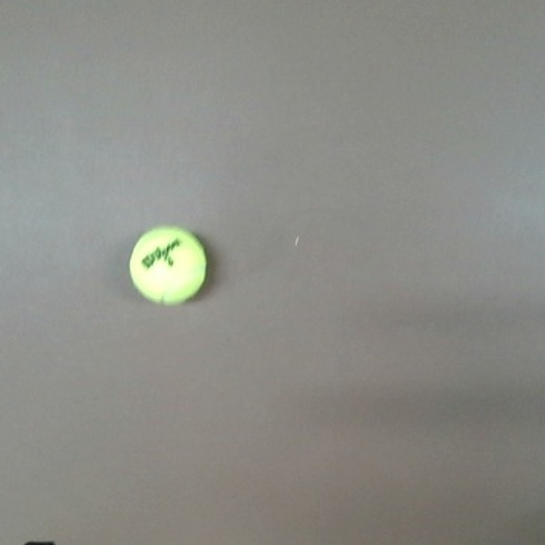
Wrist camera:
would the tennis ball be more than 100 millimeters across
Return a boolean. false
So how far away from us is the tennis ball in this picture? It's roughly 522 millimeters from the lens.
